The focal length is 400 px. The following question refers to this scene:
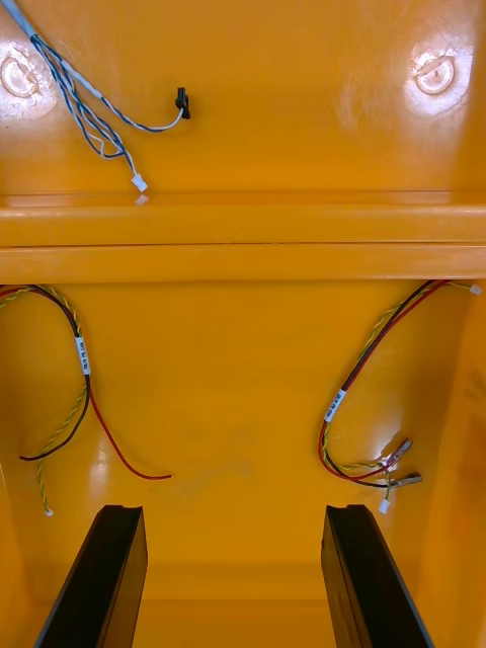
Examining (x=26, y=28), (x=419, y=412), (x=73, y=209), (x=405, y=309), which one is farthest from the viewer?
(x=419, y=412)

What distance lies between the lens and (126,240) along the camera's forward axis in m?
0.16

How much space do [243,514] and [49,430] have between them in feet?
0.48

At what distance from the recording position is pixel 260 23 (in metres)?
0.19

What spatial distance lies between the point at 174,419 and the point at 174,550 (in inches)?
4.43

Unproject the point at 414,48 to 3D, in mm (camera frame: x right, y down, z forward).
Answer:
(89, -135, 194)

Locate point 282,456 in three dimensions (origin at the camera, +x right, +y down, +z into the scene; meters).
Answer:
(0.033, 0.090, 0.270)

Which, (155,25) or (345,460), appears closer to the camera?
(155,25)

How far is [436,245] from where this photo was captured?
0.532ft

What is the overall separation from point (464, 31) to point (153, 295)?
0.21 meters

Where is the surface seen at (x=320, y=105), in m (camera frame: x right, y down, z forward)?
(0.044, -0.111, 0.202)

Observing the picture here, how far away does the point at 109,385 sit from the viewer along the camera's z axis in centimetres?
25.2

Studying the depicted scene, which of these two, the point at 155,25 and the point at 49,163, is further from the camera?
the point at 49,163

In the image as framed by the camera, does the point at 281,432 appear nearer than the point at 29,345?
No

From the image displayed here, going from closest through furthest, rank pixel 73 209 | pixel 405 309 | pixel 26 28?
pixel 73 209, pixel 26 28, pixel 405 309

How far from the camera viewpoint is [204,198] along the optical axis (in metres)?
0.21

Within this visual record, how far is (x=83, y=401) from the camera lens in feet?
0.83

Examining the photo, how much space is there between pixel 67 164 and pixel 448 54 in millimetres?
201

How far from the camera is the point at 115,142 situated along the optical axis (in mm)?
206

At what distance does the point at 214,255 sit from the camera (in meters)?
0.16

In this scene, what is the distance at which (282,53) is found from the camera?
0.19 meters

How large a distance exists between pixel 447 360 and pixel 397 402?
40 millimetres

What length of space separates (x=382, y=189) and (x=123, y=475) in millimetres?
243
